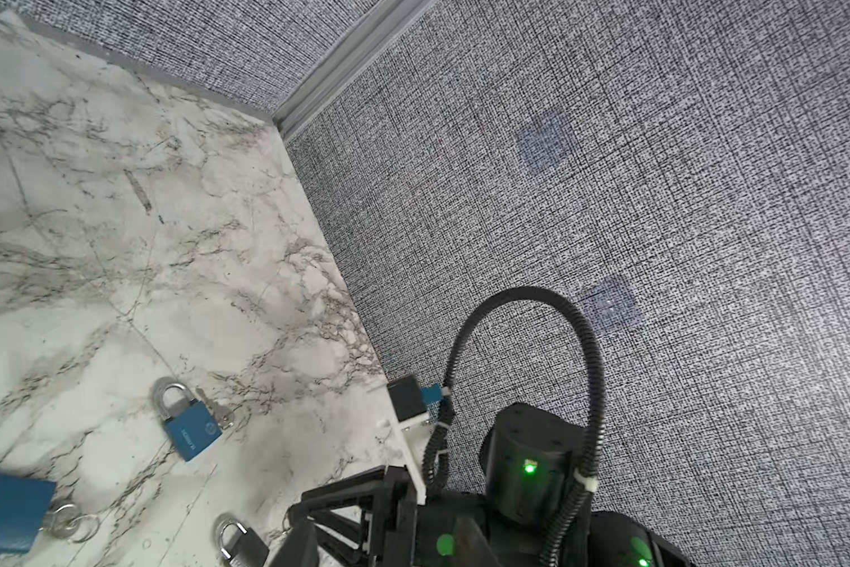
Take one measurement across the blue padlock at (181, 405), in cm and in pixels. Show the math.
True size ~ 6.6 cm
Opposite edges: (160, 379), (212, 442)
Size in pixels = sqrt((212 - 160)**2 + (442 - 379)**2) = 82 px
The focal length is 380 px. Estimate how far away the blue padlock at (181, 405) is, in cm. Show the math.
Depth = focal length * true size / size in pixels = 380 * 6.6 / 82 = 30.6 cm
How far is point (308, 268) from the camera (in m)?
0.56
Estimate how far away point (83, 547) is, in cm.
24.4
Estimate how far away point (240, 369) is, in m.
0.40
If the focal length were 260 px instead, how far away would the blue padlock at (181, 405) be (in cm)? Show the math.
Depth = focal length * true size / size in pixels = 260 * 6.6 / 82 = 20.9 cm
